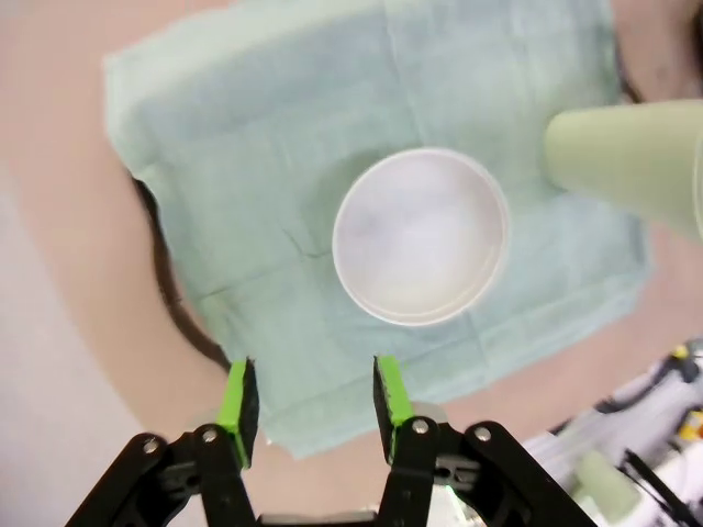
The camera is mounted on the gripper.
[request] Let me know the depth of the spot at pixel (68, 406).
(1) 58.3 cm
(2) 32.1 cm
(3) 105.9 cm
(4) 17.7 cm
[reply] (2) 32.1 cm
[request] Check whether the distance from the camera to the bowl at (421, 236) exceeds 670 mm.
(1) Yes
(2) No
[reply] (2) No
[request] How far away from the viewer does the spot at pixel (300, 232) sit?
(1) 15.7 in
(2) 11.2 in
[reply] (2) 11.2 in
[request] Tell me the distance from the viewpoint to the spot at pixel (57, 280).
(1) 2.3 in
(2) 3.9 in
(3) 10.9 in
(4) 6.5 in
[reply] (3) 10.9 in
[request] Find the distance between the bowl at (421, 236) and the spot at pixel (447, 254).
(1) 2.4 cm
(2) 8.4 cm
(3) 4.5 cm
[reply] (1) 2.4 cm
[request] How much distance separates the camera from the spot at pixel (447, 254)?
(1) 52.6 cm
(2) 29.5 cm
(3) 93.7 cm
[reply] (2) 29.5 cm
